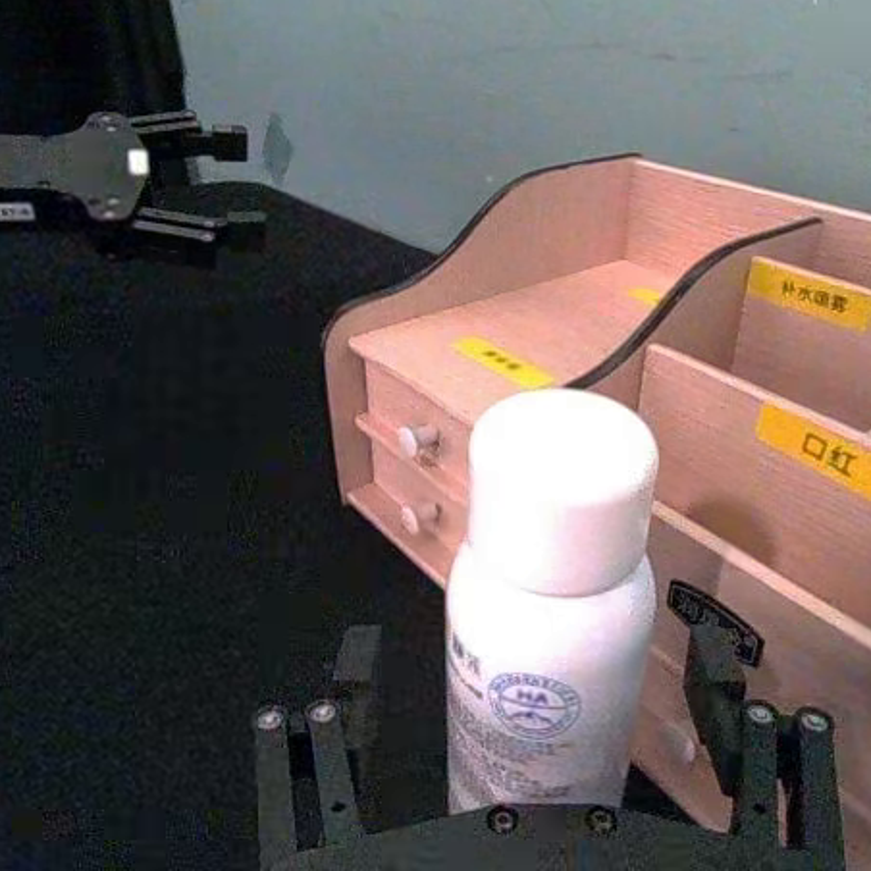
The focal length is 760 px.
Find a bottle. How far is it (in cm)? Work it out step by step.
Position in the image: (550, 592)
Opposite edges: (448, 600), (654, 603)
Apparent span = √((654 − 448)² + (603 − 600)²) = 206 px
Physical span ≈ 4.1 cm
Distance from the camera = focal length × physical span ÷ apparent span = 760 × 4.1 ÷ 206 = 15.1 cm
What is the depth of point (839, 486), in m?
0.225
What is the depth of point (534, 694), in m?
0.146
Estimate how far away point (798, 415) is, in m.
0.229
